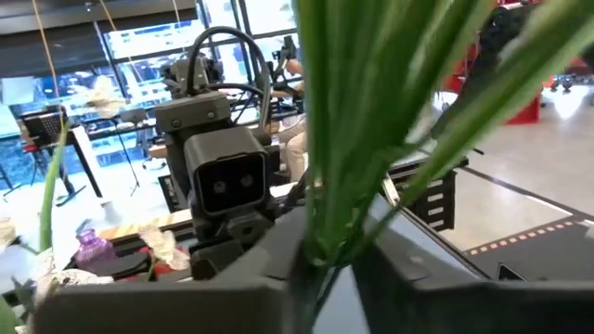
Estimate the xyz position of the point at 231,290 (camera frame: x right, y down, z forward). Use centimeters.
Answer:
(-0.8, 1.4, 3.5)

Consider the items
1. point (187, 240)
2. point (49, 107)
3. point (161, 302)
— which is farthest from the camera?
point (49, 107)

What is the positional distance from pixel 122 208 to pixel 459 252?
11.885 ft

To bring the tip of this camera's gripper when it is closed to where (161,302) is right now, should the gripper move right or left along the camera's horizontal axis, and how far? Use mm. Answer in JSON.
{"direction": "left", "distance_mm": 27}

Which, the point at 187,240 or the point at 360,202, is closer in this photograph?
the point at 360,202

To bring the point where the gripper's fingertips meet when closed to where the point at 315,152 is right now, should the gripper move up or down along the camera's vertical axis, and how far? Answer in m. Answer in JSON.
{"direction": "up", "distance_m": 0.023}

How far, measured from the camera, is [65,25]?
12.817ft

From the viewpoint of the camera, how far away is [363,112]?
0.222ft

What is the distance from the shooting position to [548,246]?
5.622ft

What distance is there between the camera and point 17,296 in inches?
19.76

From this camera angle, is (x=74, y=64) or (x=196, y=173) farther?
(x=74, y=64)

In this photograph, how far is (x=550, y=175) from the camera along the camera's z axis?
2441mm

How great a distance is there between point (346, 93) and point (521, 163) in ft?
11.046

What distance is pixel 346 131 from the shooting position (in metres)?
0.071

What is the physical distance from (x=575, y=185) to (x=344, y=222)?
9.770ft

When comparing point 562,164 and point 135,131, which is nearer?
point 562,164

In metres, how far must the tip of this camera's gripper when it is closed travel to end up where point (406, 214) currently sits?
0.587

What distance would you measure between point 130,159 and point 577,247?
4.540 metres

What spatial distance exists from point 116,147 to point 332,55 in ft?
15.195

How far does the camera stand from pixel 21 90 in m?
3.910

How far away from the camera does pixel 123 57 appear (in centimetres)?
411.9

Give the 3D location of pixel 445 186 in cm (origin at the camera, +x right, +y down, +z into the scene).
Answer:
(39.9, 4.7, 82.4)

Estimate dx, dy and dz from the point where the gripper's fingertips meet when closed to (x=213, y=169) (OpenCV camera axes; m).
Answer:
(-0.066, -0.019, 0.085)

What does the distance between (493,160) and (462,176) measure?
0.458m

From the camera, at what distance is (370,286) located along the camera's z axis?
0.086 m

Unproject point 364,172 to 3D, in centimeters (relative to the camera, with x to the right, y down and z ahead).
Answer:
(1.6, 0.1, 7.4)

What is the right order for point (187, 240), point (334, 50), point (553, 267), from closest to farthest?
1. point (334, 50)
2. point (187, 240)
3. point (553, 267)
